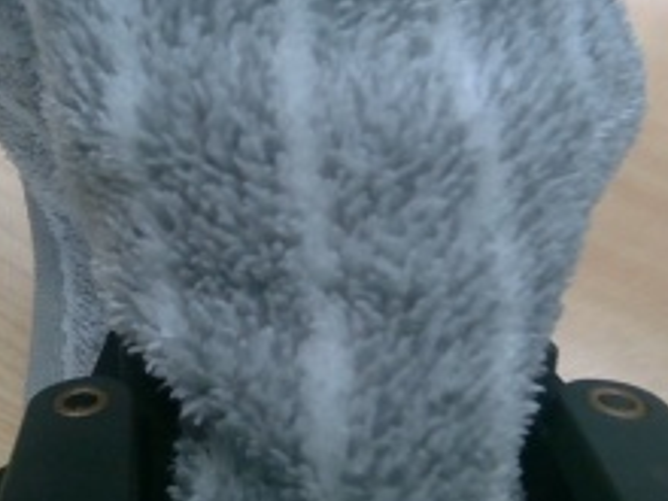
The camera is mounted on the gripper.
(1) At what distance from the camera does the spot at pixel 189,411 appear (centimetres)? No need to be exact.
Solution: 7
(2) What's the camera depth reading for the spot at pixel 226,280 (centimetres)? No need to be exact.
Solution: 7
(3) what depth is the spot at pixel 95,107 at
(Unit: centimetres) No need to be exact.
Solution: 6
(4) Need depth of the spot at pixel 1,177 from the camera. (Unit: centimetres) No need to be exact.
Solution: 20
